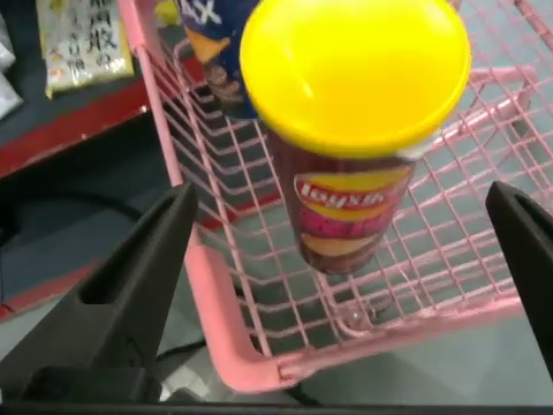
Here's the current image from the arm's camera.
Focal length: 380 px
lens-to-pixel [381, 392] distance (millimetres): 773
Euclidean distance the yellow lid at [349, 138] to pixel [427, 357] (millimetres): 806
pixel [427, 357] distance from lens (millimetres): 767
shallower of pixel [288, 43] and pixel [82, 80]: pixel [288, 43]
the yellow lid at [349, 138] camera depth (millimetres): 100
